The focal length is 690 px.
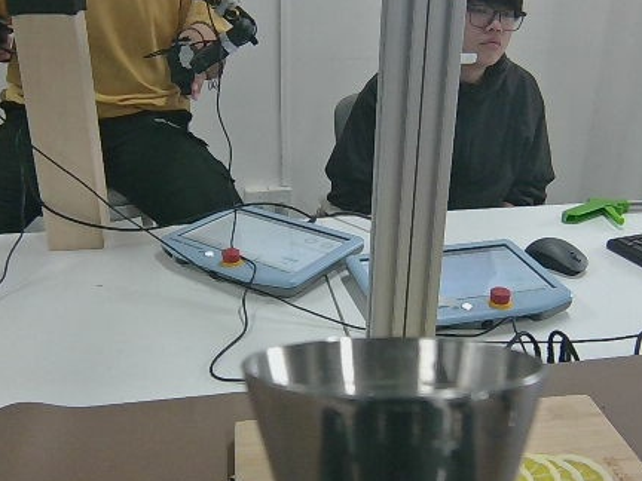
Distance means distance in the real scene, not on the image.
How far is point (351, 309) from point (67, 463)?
0.533 meters

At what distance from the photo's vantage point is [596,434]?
1.946 feet

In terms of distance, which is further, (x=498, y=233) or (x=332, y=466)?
(x=498, y=233)

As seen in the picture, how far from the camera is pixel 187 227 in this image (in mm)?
1233

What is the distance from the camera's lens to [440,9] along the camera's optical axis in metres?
0.530

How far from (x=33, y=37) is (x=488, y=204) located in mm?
1080

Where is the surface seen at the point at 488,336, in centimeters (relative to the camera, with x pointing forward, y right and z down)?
(95.8, 23.2, 13.3)

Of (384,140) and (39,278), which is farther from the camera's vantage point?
(39,278)

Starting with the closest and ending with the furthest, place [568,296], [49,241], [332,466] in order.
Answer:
[332,466] < [568,296] < [49,241]

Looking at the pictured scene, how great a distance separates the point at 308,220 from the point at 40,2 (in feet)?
1.890

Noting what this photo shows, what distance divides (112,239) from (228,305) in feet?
1.112

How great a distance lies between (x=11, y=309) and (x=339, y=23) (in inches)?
68.03

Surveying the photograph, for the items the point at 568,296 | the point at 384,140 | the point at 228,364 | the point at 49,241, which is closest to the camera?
the point at 384,140

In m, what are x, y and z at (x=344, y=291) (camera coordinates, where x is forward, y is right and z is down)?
(1.086, 0.036, 0.081)

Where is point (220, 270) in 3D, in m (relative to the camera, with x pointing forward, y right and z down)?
(1.076, -0.156, 0.047)

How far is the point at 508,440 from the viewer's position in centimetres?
25.4

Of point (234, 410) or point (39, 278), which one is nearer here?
point (234, 410)

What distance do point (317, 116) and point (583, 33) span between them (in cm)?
107.1

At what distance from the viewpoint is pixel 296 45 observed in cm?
242.4

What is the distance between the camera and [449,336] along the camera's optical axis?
94.6 centimetres

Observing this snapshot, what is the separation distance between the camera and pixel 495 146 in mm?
1653

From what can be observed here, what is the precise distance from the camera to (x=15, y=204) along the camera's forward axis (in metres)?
1.349

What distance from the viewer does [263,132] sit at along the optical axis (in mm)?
2529
